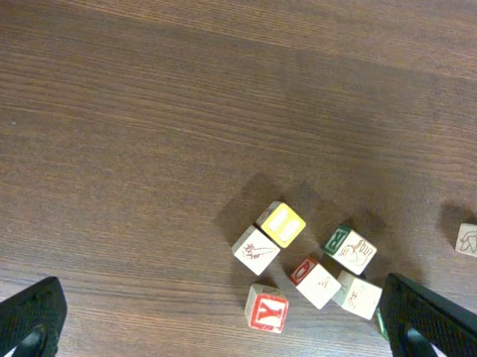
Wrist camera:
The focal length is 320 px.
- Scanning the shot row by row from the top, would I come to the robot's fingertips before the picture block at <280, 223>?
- No.
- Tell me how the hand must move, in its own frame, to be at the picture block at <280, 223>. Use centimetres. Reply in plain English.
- In the end effector's own frame, reaching the picture block at <280, 223> takes a move of 4.9 cm to the right, 8.9 cm down and 16.9 cm forward.
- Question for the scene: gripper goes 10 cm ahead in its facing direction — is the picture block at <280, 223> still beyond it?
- Yes
